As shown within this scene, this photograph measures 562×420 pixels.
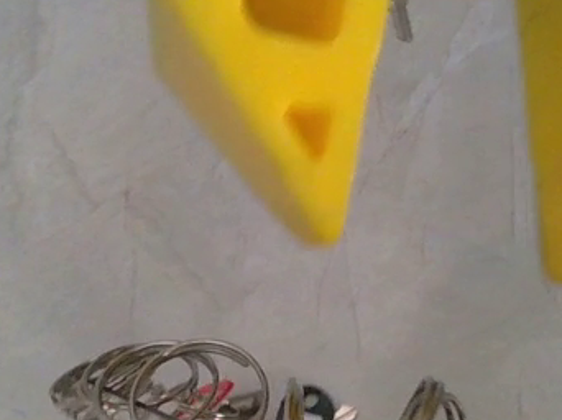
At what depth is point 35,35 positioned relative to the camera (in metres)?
0.411

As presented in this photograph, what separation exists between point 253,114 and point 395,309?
0.213 m

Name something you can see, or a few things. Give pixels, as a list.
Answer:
- dark tag [319,417]

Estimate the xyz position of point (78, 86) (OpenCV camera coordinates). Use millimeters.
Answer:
(-117, -71, 378)

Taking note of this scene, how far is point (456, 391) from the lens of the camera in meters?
0.245

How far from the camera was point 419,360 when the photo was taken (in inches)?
10.00

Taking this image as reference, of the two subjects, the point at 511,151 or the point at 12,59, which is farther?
the point at 12,59

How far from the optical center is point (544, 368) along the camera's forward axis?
9.57 inches

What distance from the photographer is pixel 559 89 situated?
0.099 m

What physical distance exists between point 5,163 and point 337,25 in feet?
1.082

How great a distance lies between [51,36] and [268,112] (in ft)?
1.247

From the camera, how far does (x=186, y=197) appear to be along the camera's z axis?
0.320m

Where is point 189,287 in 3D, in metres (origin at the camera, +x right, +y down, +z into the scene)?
(-0.041, 0.036, 0.293)

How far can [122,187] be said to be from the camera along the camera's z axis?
33.1cm

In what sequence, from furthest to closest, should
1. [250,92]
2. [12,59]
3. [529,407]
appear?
1. [12,59]
2. [529,407]
3. [250,92]

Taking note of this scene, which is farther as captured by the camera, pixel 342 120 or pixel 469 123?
pixel 469 123

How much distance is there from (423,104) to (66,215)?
18.8 cm

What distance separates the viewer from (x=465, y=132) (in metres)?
0.308
